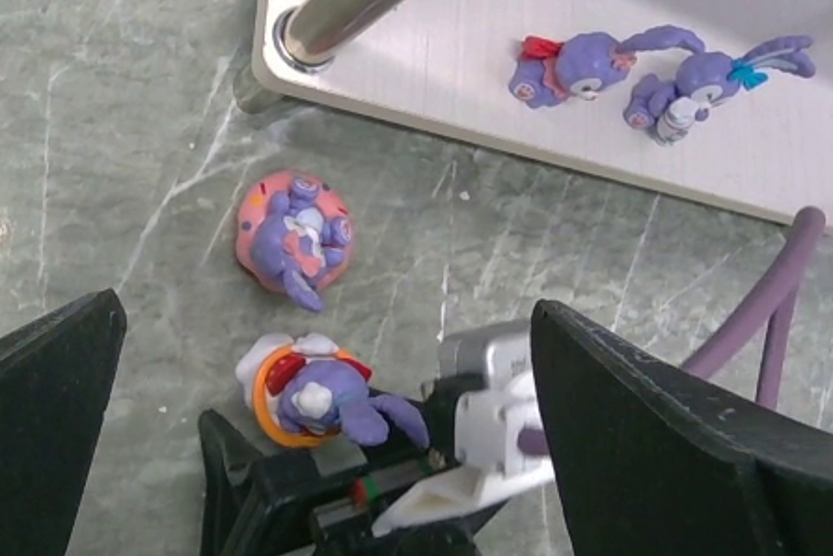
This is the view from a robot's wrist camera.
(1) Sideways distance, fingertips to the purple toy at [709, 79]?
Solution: Right by 19.1 centimeters
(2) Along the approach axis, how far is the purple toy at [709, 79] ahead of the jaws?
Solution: 22.2 centimeters
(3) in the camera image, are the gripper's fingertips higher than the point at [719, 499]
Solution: Yes
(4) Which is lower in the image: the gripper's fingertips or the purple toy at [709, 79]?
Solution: The gripper's fingertips
